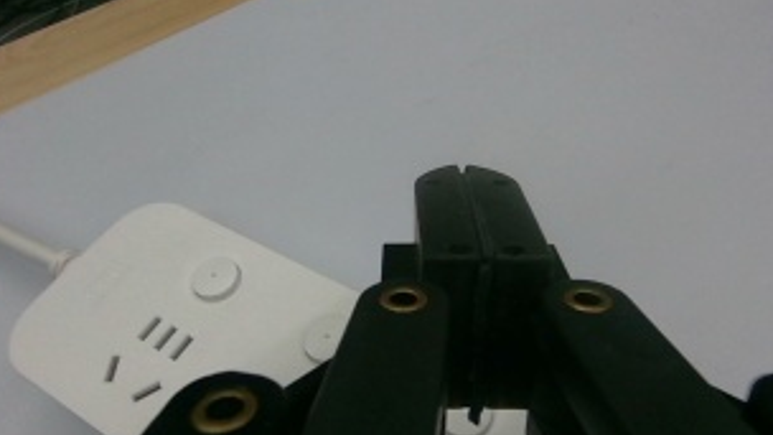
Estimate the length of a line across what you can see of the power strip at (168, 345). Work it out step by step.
Real size ≈ 6.5 cm
Endpoints: (105, 431), (245, 241)
Size in pixels = √((245 - 105)² + (431 - 241)²) = 236 px
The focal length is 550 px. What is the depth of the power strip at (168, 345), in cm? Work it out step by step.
Depth = focal length × real size / size in pixels = 550 × 6.5 / 236 = 15.1 cm
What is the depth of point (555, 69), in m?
0.26
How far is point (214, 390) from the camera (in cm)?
6.3
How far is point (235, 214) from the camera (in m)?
0.22
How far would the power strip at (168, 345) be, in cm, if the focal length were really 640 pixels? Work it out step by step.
Depth = focal length × real size / size in pixels = 640 × 6.5 / 236 = 17.6 cm
